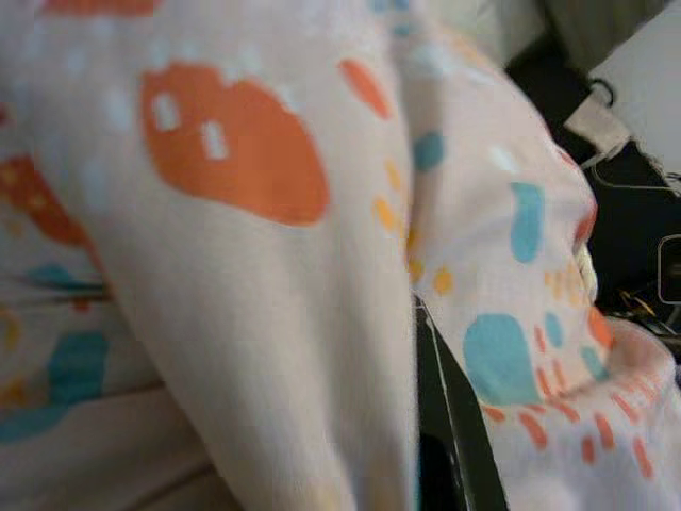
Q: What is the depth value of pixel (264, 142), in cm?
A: 6.7 cm
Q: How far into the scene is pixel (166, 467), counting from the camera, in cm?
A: 6.8 cm
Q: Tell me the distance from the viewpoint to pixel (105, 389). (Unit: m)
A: 0.076 m
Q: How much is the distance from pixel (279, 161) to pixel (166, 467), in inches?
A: 2.0 in
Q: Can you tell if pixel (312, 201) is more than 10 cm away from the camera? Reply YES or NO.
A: NO
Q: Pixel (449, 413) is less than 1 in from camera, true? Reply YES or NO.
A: NO
